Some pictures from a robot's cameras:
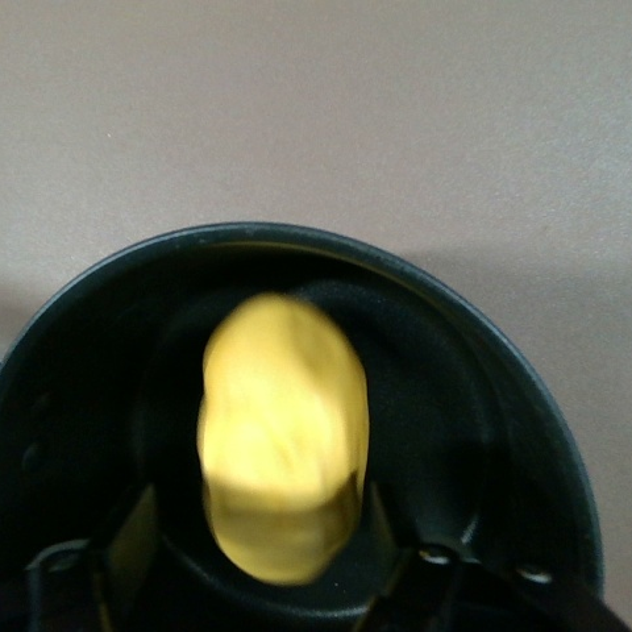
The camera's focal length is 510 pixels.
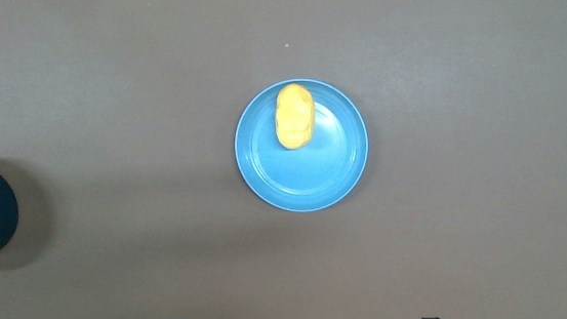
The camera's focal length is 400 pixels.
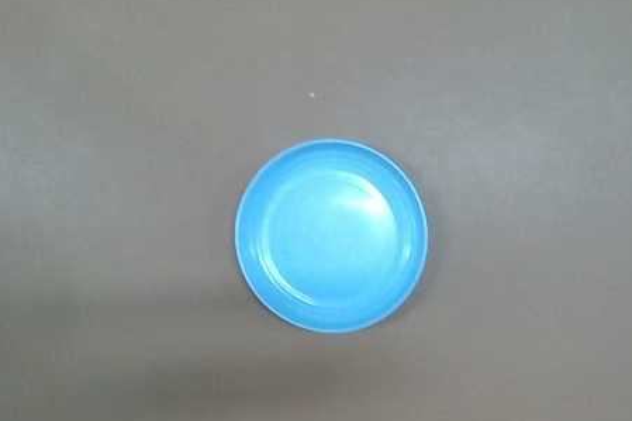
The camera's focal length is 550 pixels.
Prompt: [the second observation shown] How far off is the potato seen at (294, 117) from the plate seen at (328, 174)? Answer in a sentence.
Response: Measured point to point, the plate seen at (328, 174) and the potato seen at (294, 117) are 112 millimeters apart.

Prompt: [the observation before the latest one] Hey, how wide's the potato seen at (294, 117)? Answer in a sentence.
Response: Side to side, the width of the potato seen at (294, 117) is about 55 millimeters.

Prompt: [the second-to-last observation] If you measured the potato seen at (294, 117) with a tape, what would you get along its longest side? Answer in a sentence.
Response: Based on the photo, the length of the potato seen at (294, 117) is estimated at 91 millimeters.

